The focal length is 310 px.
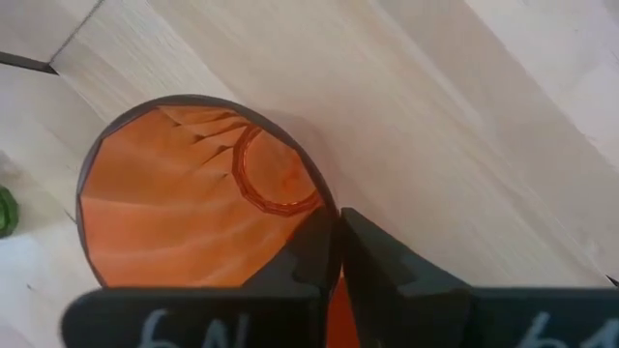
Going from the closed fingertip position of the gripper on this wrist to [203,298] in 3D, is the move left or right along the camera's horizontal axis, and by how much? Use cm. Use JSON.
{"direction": "left", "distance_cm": 2.2}

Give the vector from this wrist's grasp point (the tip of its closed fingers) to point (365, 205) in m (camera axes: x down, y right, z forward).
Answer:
(0.004, 0.031, 0.118)

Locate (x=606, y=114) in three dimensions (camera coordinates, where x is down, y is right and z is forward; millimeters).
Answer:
(-46, 230, 240)

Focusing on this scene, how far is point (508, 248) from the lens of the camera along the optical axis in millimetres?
226

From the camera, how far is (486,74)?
244 millimetres

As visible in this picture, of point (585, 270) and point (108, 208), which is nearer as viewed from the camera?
point (108, 208)

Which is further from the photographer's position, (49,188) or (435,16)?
(49,188)

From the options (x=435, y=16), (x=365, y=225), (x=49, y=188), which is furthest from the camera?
(x=49, y=188)

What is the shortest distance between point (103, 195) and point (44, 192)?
0.249m

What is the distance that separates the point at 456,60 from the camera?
244mm

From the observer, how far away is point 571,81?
0.784ft

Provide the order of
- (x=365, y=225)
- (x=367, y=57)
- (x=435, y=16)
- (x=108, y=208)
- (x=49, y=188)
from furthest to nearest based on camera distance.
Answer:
(x=49, y=188) → (x=435, y=16) → (x=367, y=57) → (x=108, y=208) → (x=365, y=225)

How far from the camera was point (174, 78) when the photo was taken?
0.227 m

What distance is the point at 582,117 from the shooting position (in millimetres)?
241

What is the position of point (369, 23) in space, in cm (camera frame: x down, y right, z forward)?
(-10.0, 4.1, 20.8)

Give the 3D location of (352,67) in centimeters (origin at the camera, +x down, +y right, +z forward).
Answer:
(-7.3, 3.0, 21.3)

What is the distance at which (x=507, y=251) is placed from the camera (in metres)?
0.227

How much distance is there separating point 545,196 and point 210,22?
29.0cm

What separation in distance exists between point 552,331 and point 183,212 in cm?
12.0

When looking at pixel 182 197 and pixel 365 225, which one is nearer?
pixel 365 225

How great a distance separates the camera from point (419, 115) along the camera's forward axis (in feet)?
0.700

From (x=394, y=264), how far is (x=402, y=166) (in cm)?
16.4

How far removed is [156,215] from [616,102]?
0.325 meters

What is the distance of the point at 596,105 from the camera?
0.239 metres

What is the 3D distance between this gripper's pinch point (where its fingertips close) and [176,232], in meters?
0.065

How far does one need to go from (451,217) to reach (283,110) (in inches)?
5.59

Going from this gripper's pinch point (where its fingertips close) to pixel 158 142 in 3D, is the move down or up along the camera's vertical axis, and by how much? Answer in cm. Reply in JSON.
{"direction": "up", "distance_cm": 3.1}
